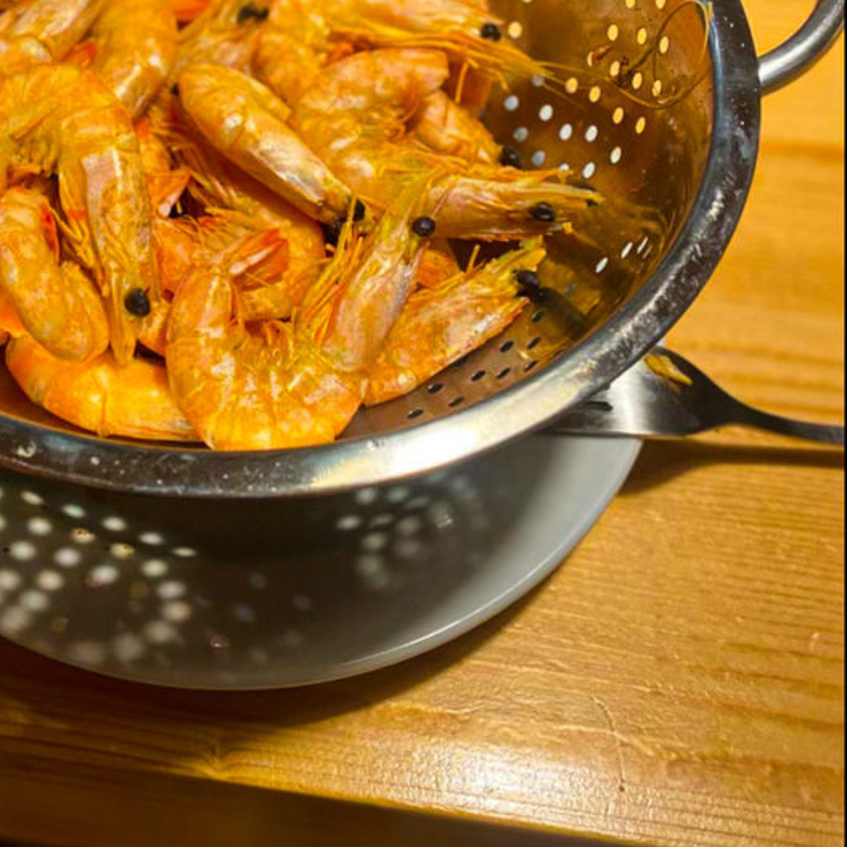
The cooked prawn at (402, 159) or the colander rim at (216, 465): which one is farther away from the camera? -> From the camera's viewpoint, the farther of the cooked prawn at (402, 159) and the colander rim at (216, 465) is the cooked prawn.
